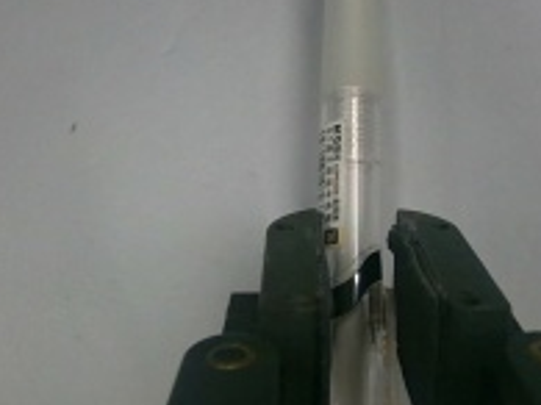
> Would you say pixel (12, 156) is behind pixel (339, 176), depth-wise, from the camera's view? (yes/no)
yes
> Pixel (525, 364) is how far from the camera? (in centimeters) Leave out the unit.
6.4
> What's the distance to pixel (312, 12) from the camera position? (in centimeters) Leave out the unit.
14.3
> How far into the scene is pixel (289, 298), counting from the camera? (in centimeters) Leave out the unit.
7.5
> Which lies at a shorter distance from the camera: pixel (400, 403) or pixel (478, 128)?
pixel (400, 403)
